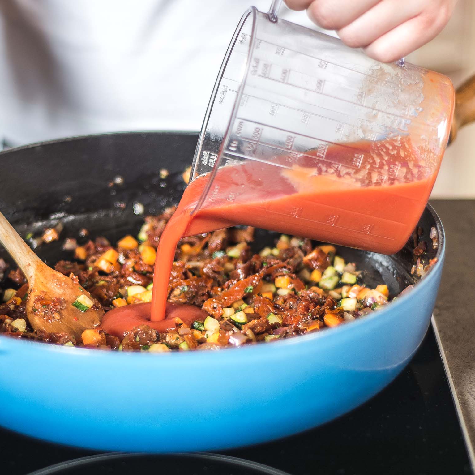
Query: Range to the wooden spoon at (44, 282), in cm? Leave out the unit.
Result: 56.5
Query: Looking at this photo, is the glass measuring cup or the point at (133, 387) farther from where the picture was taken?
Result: glass measuring cup
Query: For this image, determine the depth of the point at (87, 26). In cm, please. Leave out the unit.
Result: 72.4
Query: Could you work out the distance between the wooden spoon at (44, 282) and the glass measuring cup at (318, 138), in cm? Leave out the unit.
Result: 19.4
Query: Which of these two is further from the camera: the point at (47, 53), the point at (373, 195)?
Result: point at (47, 53)
